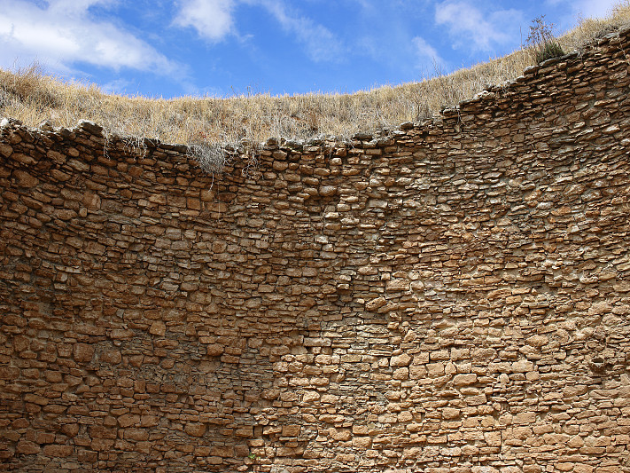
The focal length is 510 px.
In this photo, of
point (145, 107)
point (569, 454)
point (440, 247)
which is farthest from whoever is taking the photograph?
point (145, 107)

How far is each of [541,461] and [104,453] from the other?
5320 mm

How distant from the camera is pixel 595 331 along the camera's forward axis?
6430 mm

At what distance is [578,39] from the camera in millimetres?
7843

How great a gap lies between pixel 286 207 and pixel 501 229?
3038 millimetres

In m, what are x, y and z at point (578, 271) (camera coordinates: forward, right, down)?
(6.72, 3.41, 0.46)

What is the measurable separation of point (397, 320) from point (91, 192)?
4569mm

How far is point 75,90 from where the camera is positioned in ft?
32.3

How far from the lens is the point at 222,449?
21.6ft

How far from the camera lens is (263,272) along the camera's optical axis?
7303 millimetres

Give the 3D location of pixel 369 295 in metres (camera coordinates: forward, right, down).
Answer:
(7.22, 0.77, 0.83)

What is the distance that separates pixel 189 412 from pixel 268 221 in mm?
2805

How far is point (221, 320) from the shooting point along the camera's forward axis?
707cm

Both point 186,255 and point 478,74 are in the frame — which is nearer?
point 186,255

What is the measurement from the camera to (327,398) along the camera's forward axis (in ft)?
22.4

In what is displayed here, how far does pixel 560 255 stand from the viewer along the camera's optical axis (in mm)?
6848

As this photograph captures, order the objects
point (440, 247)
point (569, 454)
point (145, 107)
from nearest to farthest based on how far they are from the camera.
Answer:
point (569, 454) → point (440, 247) → point (145, 107)

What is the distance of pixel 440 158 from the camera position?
24.9 ft

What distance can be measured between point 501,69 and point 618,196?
13.3 feet

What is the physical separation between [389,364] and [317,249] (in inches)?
73.8

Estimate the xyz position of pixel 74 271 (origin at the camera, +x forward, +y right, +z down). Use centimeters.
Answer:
(668, -316, 45)

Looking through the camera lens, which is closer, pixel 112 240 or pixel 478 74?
pixel 112 240
